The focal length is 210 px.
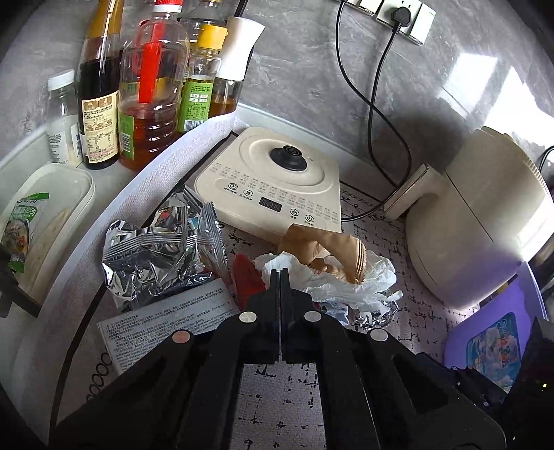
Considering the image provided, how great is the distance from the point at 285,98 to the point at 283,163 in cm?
14.1

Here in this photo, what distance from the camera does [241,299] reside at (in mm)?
142

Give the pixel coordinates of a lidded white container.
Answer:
[41,222]

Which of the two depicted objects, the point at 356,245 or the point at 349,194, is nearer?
the point at 356,245

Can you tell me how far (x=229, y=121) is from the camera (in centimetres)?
31.5

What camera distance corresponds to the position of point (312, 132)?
1.181ft

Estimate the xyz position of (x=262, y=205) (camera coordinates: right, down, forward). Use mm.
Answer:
(-14, -17, 221)

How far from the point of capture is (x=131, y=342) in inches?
3.87

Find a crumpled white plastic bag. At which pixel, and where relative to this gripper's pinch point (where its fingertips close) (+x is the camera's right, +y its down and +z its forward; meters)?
(332, 280), offset (0.037, 0.003, 0.002)

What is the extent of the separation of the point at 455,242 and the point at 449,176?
111mm

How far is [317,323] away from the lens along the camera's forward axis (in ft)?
0.249

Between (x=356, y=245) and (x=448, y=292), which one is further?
(x=448, y=292)

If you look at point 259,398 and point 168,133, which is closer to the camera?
point 259,398

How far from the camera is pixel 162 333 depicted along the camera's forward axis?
0.368 feet

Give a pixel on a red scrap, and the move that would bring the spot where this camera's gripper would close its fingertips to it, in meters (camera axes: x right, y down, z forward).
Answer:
(246, 277), offset (-0.022, 0.005, 0.018)

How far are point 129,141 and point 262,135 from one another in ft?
0.683

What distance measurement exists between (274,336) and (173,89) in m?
0.251

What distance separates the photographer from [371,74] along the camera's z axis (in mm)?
262

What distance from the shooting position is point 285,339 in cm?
7.5

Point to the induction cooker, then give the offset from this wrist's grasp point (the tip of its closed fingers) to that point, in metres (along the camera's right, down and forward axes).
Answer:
(274, 186), offset (-0.002, -0.077, 0.119)

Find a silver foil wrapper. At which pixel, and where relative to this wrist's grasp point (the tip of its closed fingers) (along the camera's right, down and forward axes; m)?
(155, 255), offset (-0.074, -0.014, -0.016)

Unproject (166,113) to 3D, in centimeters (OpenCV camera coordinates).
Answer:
(-12.7, -12.5, 19.8)
